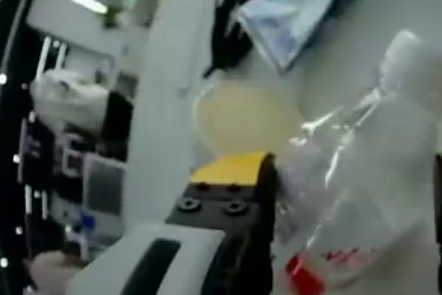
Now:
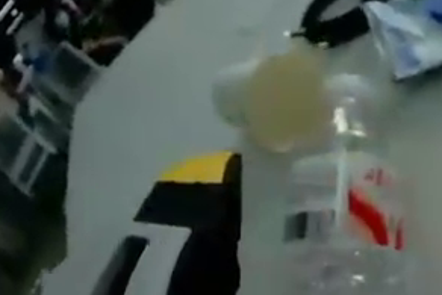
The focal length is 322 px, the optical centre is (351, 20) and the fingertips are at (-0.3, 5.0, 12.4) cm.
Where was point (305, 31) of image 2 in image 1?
[211, 63]
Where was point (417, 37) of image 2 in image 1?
[291, 14]
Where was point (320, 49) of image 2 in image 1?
[230, 73]
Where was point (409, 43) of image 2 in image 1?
[285, 25]
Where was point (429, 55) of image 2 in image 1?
[302, 27]
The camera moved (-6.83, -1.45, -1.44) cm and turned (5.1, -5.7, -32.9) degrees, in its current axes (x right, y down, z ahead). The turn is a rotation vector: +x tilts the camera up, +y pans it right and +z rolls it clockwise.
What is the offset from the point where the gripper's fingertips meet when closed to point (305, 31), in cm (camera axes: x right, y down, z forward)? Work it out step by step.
Match in image 1: (211, 63)
Lens distortion: too large to triangulate
Estimated depth ≈ 31.3 cm
Right of the camera = (x - centre x) × depth / focal length = (305 - 351) × 31.3 / 322 = -4.5 cm
Down from the camera = (y - centre y) × depth / focal length = (31 - 20) × 31.3 / 322 = 1.1 cm
Offset = (right, down, depth) - fingertips = (-4.5, 1.1, 31.3) - (-0.3, 5.0, 12.4) = (-4.2, -3.9, 18.9) cm
Between the fingers? no
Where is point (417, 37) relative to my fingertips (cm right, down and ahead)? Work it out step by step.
Match in image 1: (291, 14)
Lens distortion: small
Without the rotation = (291, 14) rotated by (-5.1, 5.7, 32.9) degrees = (327, 19)
Shift in x = 327 - 417 = -90 px
Pixels from centre = 327 - 351 = -24 px
Depth = (focal length × move right - pixels from centre × move ahead) / shift = (322 × (-6.83) - (-24) × (-1.44)) / (-90) = (-2199.26 - 34.56) / (-90) = -2233.82 / (-90) = 24.8 cm
Right of the camera = (x - centre x) × depth / focal length = (417 - 351) × 24.8 / 322 = 5.1 cm
Down from the camera = (y - centre y) × depth / focal length = (37 - 20) × 24.8 / 322 = 1.3 cm
Offset = (right, down, depth) - fingertips = (5.1, 1.3, 24.8) - (-0.3, 5.0, 12.4) = (5.4, -3.7, 12.4) cm
Between the fingers? no
